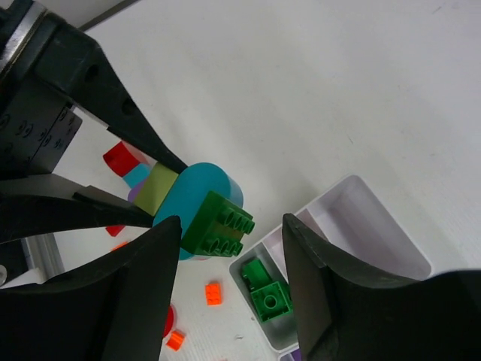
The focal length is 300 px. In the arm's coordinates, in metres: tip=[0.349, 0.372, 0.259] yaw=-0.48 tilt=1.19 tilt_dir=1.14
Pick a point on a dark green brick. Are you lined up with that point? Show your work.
Dark green brick: at (218, 223)
Spot straight below the gripper: (232, 221)
Offset right in the picture ≈ -0.007 m
Offset up in the picture ≈ -0.001 m
Picture right, in the arm's axes = (cos(yaw), sin(yaw)) = (cos(-0.48), sin(-0.48)) = (0.887, -0.462)
Picture up, in the arm's axes = (-sin(yaw), cos(yaw)) = (0.462, 0.887)
Move = offset right · picture right + offset up · picture up = -0.007 · (0.887, -0.462) + (-0.001) · (0.462, 0.887) = (-0.007, 0.002) m
Target = tip + move = (0.349, 0.372) + (-0.007, 0.002) = (0.342, 0.374) m
Distance to move = √((-0.007)² + 0.002²) = 0.007 m
Lined up (within 0.02 m)? 0.007 < 0.02, so yes
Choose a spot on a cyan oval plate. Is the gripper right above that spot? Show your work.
Cyan oval plate: at (189, 197)
Spot straight below the gripper: (232, 221)
Offset right in the picture ≈ -0.031 m
Offset up in the picture ≈ 0.020 m
Picture right, in the arm's axes = (cos(yaw), sin(yaw)) = (cos(-0.48), sin(-0.48)) = (0.887, -0.462)
Picture up, in the arm's axes = (-sin(yaw), cos(yaw)) = (0.462, 0.887)
Move = offset right · picture right + offset up · picture up = -0.031 · (0.887, -0.462) + 0.020 · (0.462, 0.887) = (-0.018, 0.032) m
Target = tip + move = (0.349, 0.372) + (-0.018, 0.032) = (0.331, 0.404) m
Distance to move = √((-0.018)² + 0.032²) = 0.037 m
Lined up (within 0.02 m)? 0.037 ≥ 0.02, so no
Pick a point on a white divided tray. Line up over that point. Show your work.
White divided tray: at (361, 218)
Spot straight below the gripper: (232, 221)
Offset right in the picture ≈ 0.102 m
Offset up in the picture ≈ 0.029 m
Picture right, in the arm's axes = (cos(yaw), sin(yaw)) = (cos(-0.48), sin(-0.48)) = (0.887, -0.462)
Picture up, in the arm's axes = (-sin(yaw), cos(yaw)) = (0.462, 0.887)
Move = offset right · picture right + offset up · picture up = 0.102 · (0.887, -0.462) + 0.029 · (0.462, 0.887) = (0.104, -0.021) m
Target = tip + move = (0.349, 0.372) + (0.104, -0.021) = (0.453, 0.351) m
Distance to move = √(0.104² + (-0.021)²) = 0.106 m
Lined up already (within 0.02 m)? 0.106 ≥ 0.02, so no
